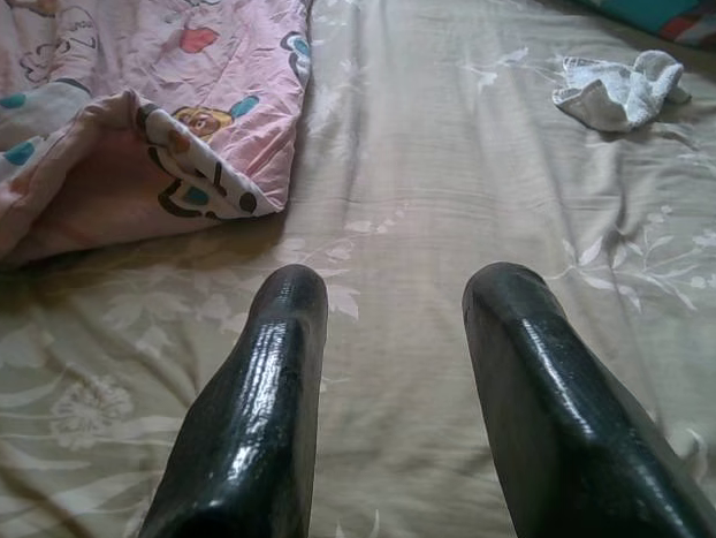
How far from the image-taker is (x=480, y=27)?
733mm

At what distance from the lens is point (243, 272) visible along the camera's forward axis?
434 millimetres

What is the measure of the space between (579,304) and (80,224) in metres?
0.451

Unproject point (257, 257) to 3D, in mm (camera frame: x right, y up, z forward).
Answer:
(-96, 11, 444)

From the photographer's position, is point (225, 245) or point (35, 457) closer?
point (35, 457)

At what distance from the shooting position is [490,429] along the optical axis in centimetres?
8.8

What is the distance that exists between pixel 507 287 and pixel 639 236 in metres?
0.473

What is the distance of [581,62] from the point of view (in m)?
0.677

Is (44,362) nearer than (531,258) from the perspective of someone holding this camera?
Yes

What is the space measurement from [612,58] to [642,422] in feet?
2.574

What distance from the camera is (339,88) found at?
2.022 feet

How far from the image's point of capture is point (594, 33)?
727 millimetres

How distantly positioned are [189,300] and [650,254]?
44.8cm

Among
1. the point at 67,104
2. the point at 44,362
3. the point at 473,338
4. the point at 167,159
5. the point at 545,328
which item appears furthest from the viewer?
the point at 67,104

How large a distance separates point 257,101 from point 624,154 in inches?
17.62

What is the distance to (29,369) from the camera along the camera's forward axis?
36.2 cm

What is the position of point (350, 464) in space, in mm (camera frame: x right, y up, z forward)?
(-6, -138, 329)

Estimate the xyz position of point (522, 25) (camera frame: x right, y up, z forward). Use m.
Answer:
(0.262, 0.389, 0.739)

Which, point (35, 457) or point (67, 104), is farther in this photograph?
point (67, 104)

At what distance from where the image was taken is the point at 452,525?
0.311 meters

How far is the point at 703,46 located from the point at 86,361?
0.889 metres

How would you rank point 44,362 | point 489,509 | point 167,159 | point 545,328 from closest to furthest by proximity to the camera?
1. point 545,328
2. point 489,509
3. point 44,362
4. point 167,159

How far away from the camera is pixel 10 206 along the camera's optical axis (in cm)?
37.9
